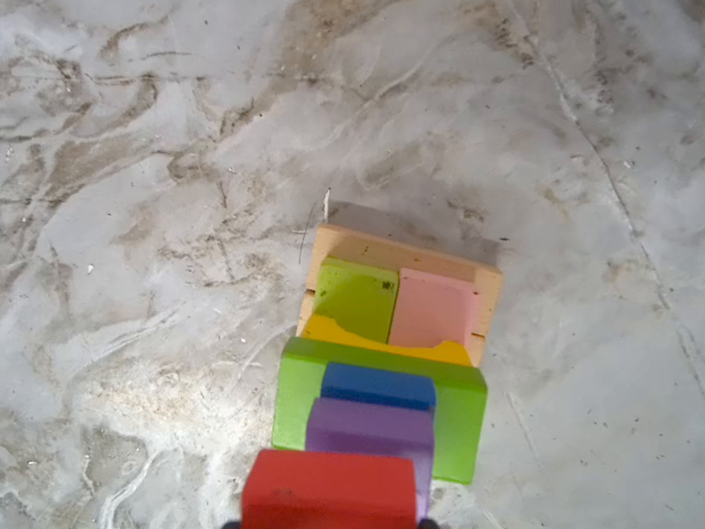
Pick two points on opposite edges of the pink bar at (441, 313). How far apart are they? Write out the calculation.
Physical span ≈ 2.8 cm
Edges: (395, 306), (473, 319)
Apparent span = √((473 - 395)² + (319 - 306)²) = 79 px
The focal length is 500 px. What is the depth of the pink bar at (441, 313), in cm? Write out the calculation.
Depth = focal length · physical span / apparent span = 500 · 2.8 / 79 = 17.7 cm
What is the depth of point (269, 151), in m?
0.210
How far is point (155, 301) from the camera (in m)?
0.227
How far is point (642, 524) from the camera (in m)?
0.217
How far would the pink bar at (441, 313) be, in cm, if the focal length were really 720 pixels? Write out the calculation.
Depth = focal length · physical span / apparent span = 720 · 2.8 / 79 = 25.5 cm
